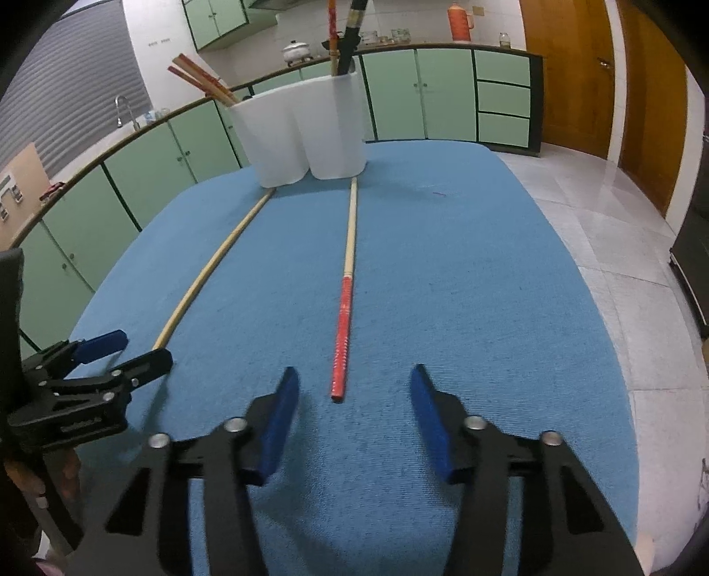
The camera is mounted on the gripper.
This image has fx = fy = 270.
The camera sees the surface at (x=305, y=501) at a depth of 9.4 cm.
Going straight from the surface at (x=319, y=242) to the surface at (x=297, y=472) covers 16.7 cm.
The camera is separated from the surface at (x=426, y=492) by 8.9 cm.
The surface at (x=319, y=242) appears at a camera distance of 21.4 cm.
Taking depth into account, the surface at (x=428, y=250) and the surface at (x=426, y=492) are 15.1 cm apart.
The Euclidean distance from the surface at (x=305, y=501) to the surface at (x=299, y=457) measures 2.2 cm.
By my estimate, the surface at (x=299, y=457) is 10.9 cm from the camera.
The surface at (x=297, y=472) appears at a camera distance of 10.4 cm.
